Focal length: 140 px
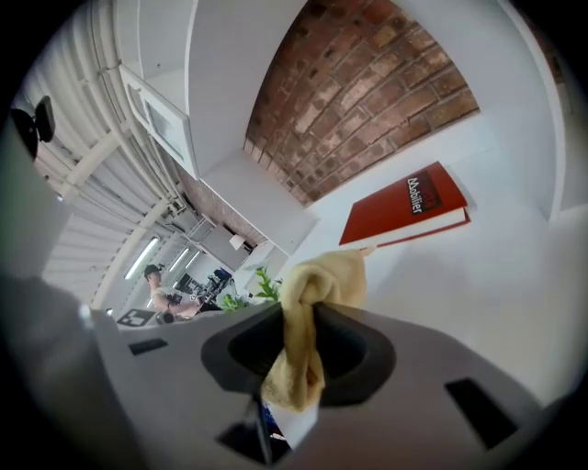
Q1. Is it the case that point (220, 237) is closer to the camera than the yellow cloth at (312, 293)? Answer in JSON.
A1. {"value": false}

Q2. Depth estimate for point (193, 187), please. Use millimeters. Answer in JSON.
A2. {"value_mm": 1810}

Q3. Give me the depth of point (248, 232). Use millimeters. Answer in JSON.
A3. {"value_mm": 1878}

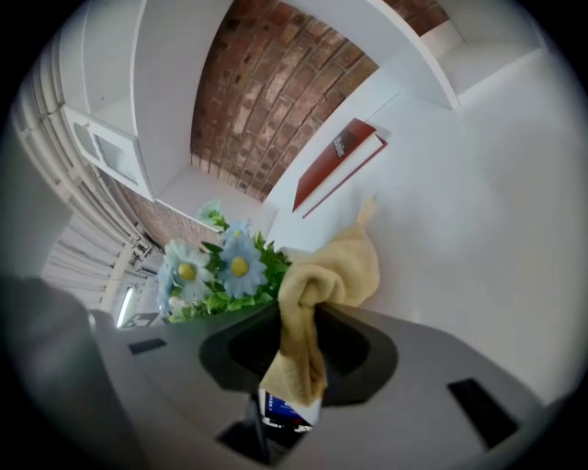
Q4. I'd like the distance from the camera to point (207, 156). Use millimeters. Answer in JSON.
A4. {"value_mm": 575}

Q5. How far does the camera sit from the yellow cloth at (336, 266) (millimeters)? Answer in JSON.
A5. {"value_mm": 118}

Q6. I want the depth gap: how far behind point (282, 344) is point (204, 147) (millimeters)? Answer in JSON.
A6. {"value_mm": 440}

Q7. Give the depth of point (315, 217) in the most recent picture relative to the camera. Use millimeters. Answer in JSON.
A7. {"value_mm": 312}

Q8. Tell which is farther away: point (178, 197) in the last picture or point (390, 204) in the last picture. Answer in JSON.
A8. {"value": "point (178, 197) in the last picture"}

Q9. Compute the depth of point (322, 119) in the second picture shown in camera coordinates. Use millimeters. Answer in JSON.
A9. {"value_mm": 389}

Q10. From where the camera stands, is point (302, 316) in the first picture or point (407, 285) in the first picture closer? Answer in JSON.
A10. {"value": "point (302, 316) in the first picture"}

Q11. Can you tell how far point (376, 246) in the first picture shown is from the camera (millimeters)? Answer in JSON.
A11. {"value_mm": 262}

